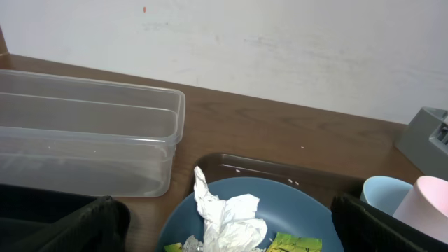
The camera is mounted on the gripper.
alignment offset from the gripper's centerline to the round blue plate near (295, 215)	Right 8.3 cm / down 14.1 cm.
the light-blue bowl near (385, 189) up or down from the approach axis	Down.
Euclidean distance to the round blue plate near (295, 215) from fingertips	20.5 cm.
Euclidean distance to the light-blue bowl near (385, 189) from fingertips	33.5 cm.
